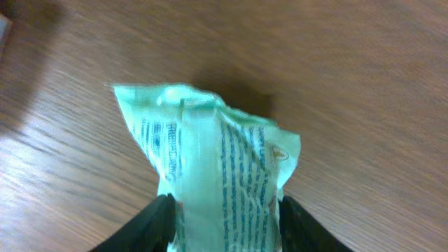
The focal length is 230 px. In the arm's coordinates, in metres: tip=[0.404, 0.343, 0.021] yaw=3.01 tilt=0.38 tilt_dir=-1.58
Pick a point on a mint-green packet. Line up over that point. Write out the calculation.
Mint-green packet: at (211, 161)
Going straight down, the gripper lands at: (221, 208)
Gap right in the picture ≈ -0.003 m
Gap up in the picture ≈ 0.023 m
Picture right, in the arm's axes = (cos(yaw), sin(yaw)) = (cos(3.01), sin(3.01)) = (-0.991, 0.131)
Picture up, in the arm's axes = (-sin(yaw), cos(yaw)) = (-0.131, -0.991)
Move = gap right · picture right + gap up · picture up = -0.003 · (-0.991, 0.131) + 0.023 · (-0.131, -0.991) = (0.000, -0.023) m
Goal = tip + move = (0.404, 0.343) + (0.000, -0.023) = (0.404, 0.320) m
Distance to move = √(0.000² + (-0.023)²) = 0.023 m
Lined up before moving (within 0.02 m)? 0.023 ≥ 0.02, so no
